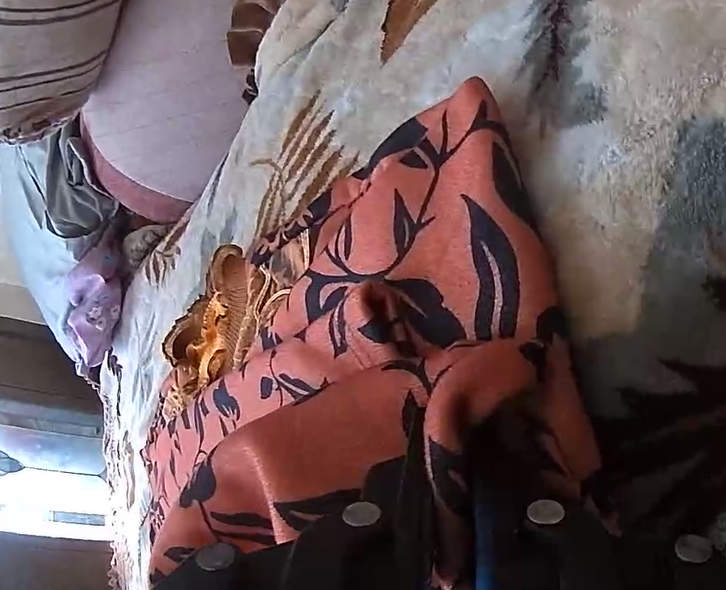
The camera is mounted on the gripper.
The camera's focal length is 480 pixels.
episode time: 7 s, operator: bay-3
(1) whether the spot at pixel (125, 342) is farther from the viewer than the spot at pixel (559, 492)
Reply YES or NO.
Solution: YES
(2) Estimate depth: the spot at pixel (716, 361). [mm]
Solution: 78mm
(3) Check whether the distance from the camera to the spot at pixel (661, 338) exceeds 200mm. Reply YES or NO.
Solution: NO
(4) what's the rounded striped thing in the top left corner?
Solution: It looks like a striped bolster or cushion.
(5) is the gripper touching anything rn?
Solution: Yes, it appears to be on the orange cloth with the dark leaf print.
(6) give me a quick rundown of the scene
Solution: A rumpled orange cloth with a dark leaf print lies on a plush, pale patterned blanket. Cushions and some other fabric are piled on the left, with a bright area in the lower left. The dark gripper comes in from the bottom edge.
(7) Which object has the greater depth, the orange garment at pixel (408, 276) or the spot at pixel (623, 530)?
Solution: the orange garment at pixel (408, 276)
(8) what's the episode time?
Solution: The episode time is 7 s.
